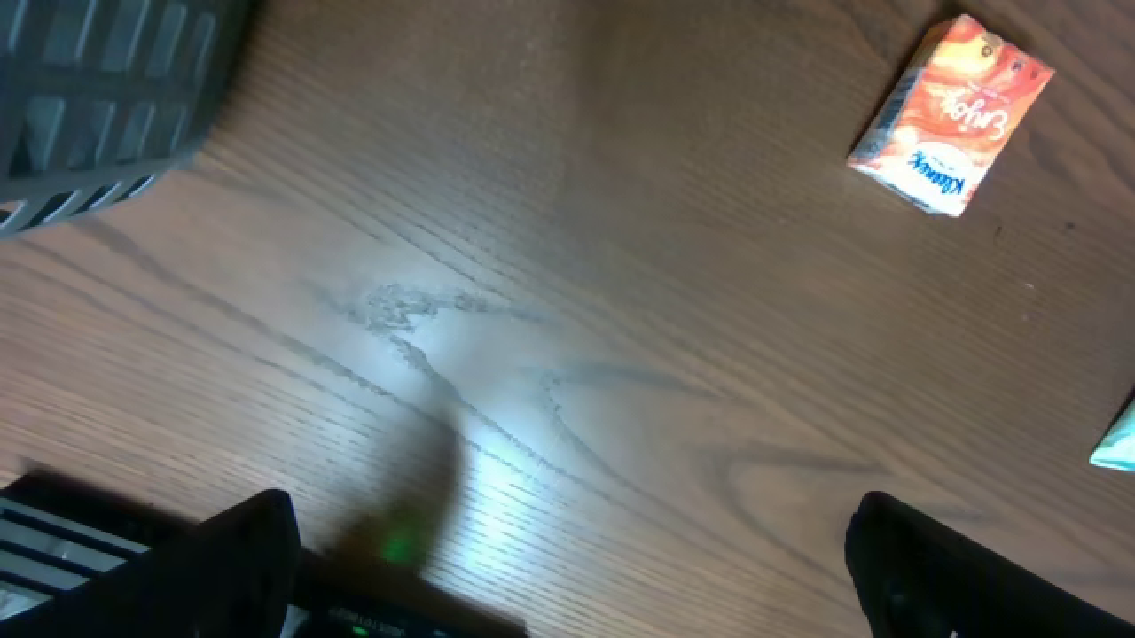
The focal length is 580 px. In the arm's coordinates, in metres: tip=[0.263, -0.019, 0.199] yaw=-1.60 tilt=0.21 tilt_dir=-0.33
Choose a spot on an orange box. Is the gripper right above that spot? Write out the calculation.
Orange box: at (970, 82)
Where the gripper would land: (544, 278)
Gap right in the picture ≈ 0.187 m
Gap up in the picture ≈ 0.097 m
Picture right, in the arm's axes = (cos(yaw), sin(yaw)) = (cos(-1.60), sin(-1.60)) = (-0.029, -1.000)
Picture up, in the arm's axes = (-sin(yaw), cos(yaw)) = (1.000, -0.029)
Move = gap right · picture right + gap up · picture up = 0.187 · (-0.029, -1.000) + 0.097 · (1.000, -0.029) = (0.092, -0.190) m
Goal = tip + move = (0.263, -0.019) + (0.092, -0.190) = (0.355, -0.209) m
Distance to move = √(0.092² + (-0.190)²) = 0.211 m
Lined up (within 0.02 m)? 0.211 ≥ 0.02, so no
